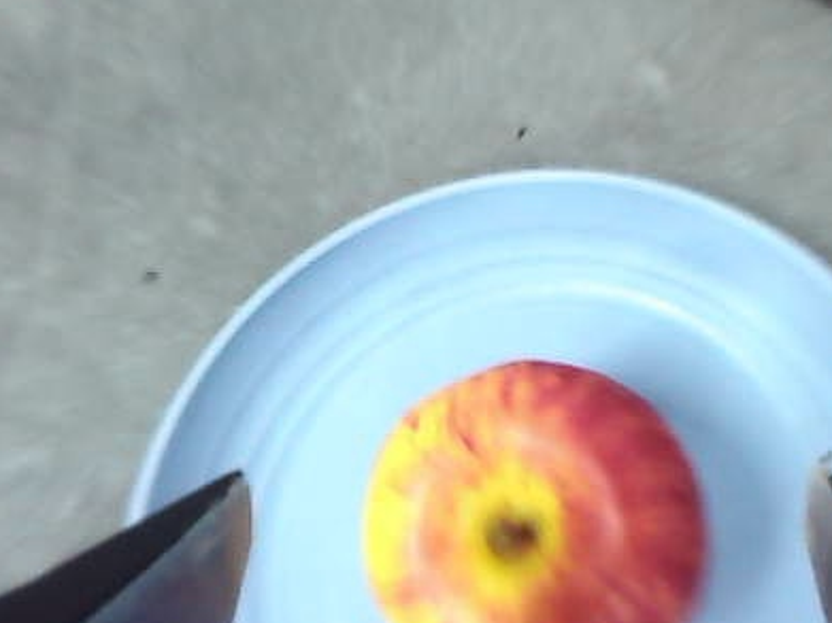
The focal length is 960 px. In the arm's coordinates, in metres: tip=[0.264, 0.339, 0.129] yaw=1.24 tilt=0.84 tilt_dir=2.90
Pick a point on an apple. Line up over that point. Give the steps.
Apple: pixel (533, 530)
Where the gripper would land: (559, 564)
Gap right in the image ≈ -0.004 m
Gap up in the image ≈ 0.006 m
Image right, in the arm's axes = (cos(yaw), sin(yaw)) = (cos(1.24), sin(1.24)) = (0.325, 0.946)
Image up, in the arm's axes = (-sin(yaw), cos(yaw)) = (-0.946, 0.325)
Move = gap right * image right + gap up * image up = -0.004 * (0.325, 0.946) + 0.006 * (-0.946, 0.325) = (-0.007, -0.002) m
Goal = tip + move = (0.264, 0.339) + (-0.007, -0.002) = (0.257, 0.337) m
Length of the move = sqrt((-0.007)^2 + (-0.002)^2) = 0.007 m
Already lined up (within 0.02 m)? 0.007 < 0.02, so yes
